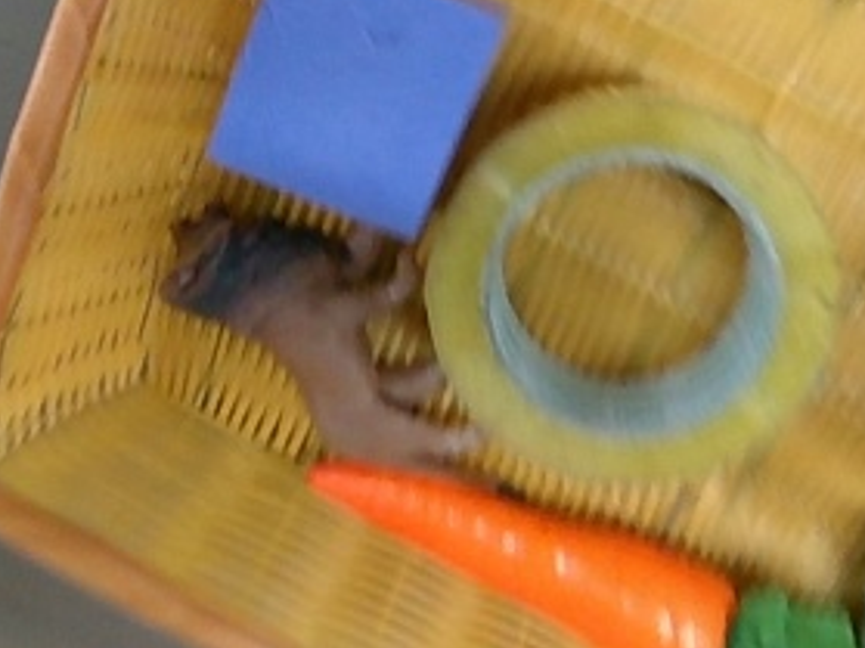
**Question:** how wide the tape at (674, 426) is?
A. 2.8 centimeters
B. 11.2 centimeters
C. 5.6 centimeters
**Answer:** B.

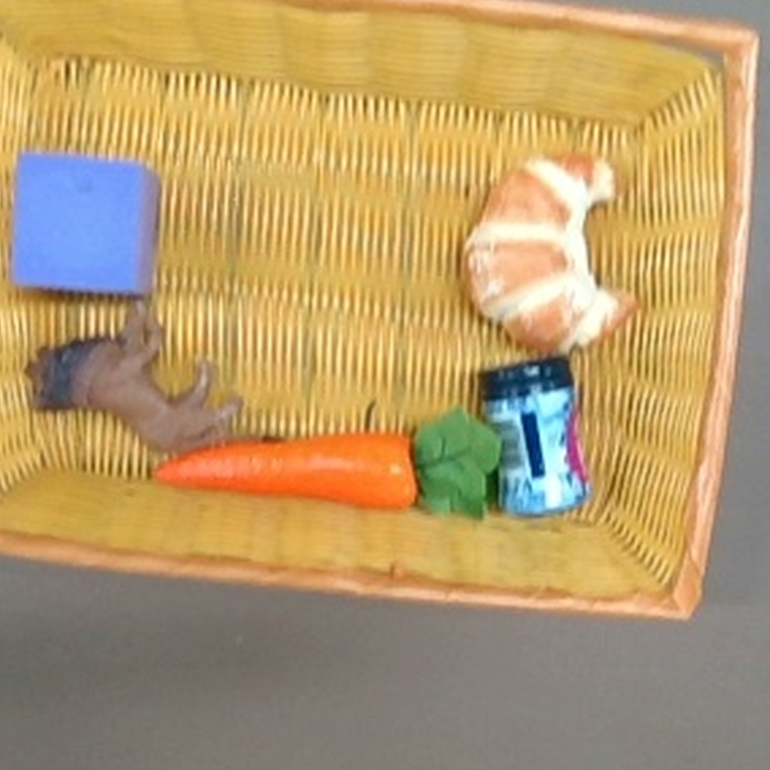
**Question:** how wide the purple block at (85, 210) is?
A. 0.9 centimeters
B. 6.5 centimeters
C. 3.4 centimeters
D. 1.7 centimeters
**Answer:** B.

